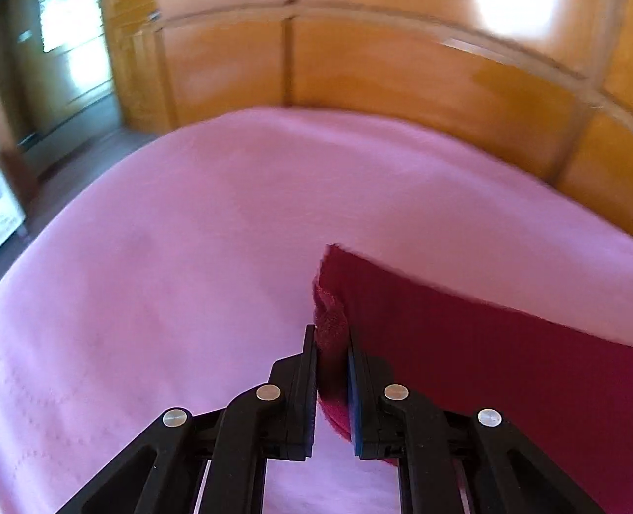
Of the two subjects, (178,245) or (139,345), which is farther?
(178,245)

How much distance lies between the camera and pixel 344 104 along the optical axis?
1.287 ft

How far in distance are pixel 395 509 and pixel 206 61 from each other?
0.675 meters

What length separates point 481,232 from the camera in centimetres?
20.1

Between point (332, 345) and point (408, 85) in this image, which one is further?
point (408, 85)

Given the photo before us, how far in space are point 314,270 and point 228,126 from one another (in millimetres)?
204

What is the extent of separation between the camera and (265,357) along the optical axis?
139 mm

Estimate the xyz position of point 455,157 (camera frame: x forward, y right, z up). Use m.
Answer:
(0.268, 0.137, 0.100)

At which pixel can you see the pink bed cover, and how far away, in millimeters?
(160,276), 165 millimeters

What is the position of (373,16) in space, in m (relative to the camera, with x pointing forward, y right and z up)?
(0.287, 0.067, 0.301)

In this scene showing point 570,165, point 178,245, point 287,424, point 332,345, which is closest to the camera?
point 287,424

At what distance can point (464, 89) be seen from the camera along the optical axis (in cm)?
28.9

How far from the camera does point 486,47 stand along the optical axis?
0.783ft

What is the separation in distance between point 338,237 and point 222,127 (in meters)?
0.188

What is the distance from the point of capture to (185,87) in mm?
563

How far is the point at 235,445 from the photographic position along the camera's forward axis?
0.054 meters

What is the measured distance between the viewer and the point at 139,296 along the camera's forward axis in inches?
6.12

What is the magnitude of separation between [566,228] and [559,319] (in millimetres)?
113
